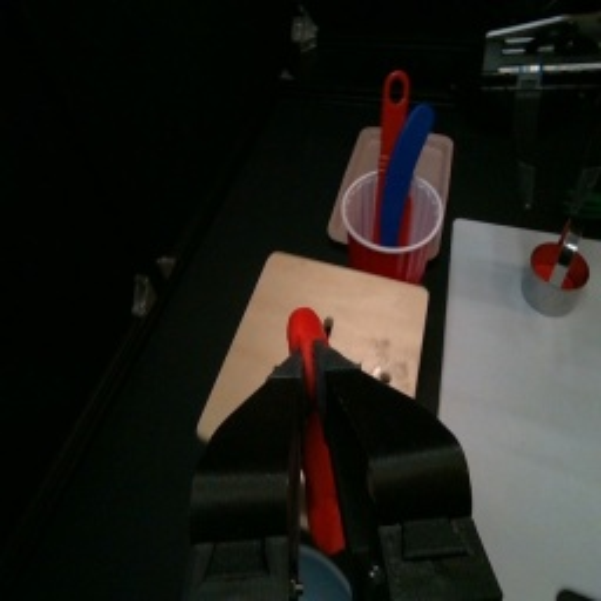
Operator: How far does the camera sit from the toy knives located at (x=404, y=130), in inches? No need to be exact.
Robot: 13 inches.
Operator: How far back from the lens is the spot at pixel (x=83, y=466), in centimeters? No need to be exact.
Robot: 40 centimeters.
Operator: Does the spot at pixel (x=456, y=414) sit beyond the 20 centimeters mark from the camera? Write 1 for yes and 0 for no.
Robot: 1
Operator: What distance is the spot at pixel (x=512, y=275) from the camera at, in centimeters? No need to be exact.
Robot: 44 centimeters.
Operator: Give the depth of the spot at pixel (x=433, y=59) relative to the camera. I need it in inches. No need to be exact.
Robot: 29 inches.
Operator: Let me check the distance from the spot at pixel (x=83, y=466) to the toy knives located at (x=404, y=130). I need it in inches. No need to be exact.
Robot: 17 inches.
